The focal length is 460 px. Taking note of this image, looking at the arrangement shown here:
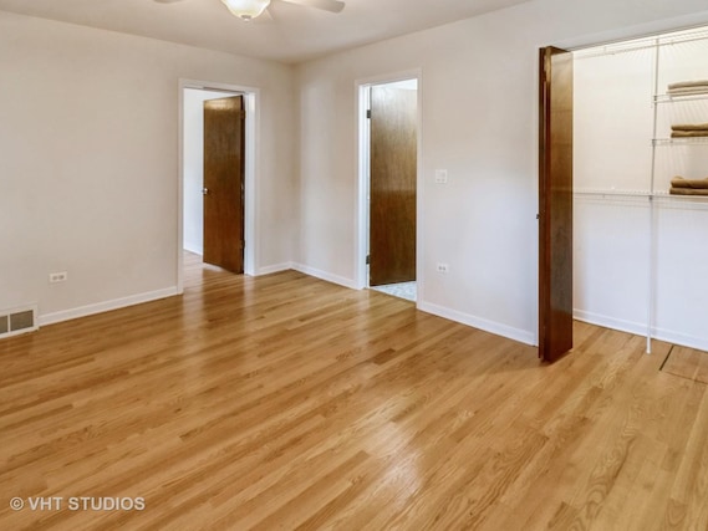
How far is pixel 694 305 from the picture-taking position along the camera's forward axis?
10.9ft

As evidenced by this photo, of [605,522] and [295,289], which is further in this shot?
[295,289]

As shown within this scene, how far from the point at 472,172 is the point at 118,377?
3.00 meters

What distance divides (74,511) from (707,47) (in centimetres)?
450

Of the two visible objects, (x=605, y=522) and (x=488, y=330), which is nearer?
(x=605, y=522)

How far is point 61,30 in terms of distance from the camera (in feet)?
12.6

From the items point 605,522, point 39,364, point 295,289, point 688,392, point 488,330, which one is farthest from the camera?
point 295,289

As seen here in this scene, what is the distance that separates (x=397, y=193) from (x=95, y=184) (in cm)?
298

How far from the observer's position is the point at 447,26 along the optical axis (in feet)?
12.4

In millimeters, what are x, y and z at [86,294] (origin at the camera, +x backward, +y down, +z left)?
(-4225, 260, 2428)

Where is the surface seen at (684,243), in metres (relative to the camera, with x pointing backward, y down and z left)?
(-3.32, -0.17, -2.45)

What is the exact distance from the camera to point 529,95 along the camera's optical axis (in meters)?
3.32

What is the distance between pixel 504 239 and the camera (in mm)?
3599

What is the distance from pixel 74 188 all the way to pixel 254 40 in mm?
2121

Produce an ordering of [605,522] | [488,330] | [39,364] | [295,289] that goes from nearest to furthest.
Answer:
[605,522], [39,364], [488,330], [295,289]

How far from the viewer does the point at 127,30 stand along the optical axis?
4.09m

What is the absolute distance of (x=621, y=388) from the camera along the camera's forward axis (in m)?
2.76

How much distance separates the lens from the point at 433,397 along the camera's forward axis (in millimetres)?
2698

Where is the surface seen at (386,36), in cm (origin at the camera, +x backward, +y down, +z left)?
(-420, -211, -30)

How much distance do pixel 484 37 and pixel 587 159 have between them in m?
1.32

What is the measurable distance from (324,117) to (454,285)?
2556mm

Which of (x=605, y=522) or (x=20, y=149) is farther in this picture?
(x=20, y=149)

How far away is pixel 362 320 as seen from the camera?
4.09 m
